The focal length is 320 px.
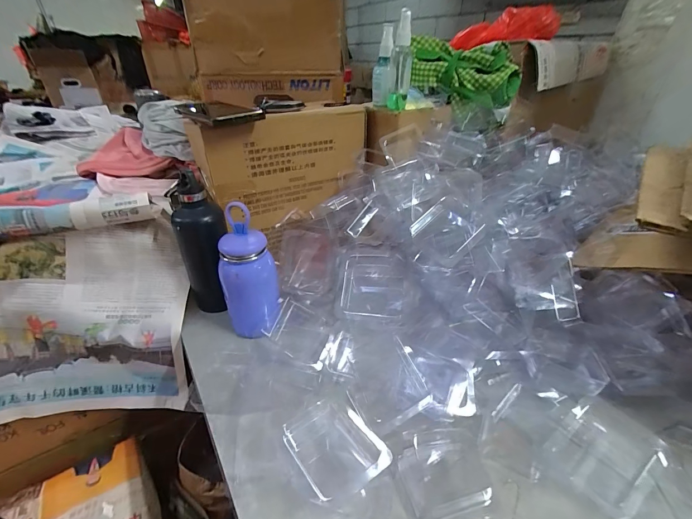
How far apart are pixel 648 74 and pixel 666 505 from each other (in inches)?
33.37

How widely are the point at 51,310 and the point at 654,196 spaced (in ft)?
2.617

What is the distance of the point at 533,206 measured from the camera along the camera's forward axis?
486mm

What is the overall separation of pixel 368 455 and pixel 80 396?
47.7 cm

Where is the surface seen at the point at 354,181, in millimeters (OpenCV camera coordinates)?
(16, -149, 605)

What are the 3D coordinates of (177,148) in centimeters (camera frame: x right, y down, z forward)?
(-31.1, -20.5, 58.9)

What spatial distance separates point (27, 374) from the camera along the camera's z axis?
18.62 inches

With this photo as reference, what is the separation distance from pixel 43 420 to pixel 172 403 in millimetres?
250

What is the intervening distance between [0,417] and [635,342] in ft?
2.940

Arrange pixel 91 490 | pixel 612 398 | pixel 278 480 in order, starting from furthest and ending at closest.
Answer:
pixel 91 490 → pixel 612 398 → pixel 278 480

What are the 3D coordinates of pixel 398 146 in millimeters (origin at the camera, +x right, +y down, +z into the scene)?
(94, -205, 578)

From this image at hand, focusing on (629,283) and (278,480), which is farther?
(629,283)

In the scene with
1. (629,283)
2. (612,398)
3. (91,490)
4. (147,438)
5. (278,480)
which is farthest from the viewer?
(147,438)

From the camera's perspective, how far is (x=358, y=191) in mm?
565

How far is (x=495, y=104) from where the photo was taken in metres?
0.555

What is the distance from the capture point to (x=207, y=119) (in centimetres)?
47.7

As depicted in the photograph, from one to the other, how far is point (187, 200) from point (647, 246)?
1.981ft

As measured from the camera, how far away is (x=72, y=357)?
1.593 feet

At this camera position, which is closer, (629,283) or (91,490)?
(629,283)

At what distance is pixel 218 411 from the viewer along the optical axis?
37.6 cm

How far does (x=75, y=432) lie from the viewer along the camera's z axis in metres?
0.594

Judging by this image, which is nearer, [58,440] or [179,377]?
[179,377]

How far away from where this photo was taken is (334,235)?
1.819 ft
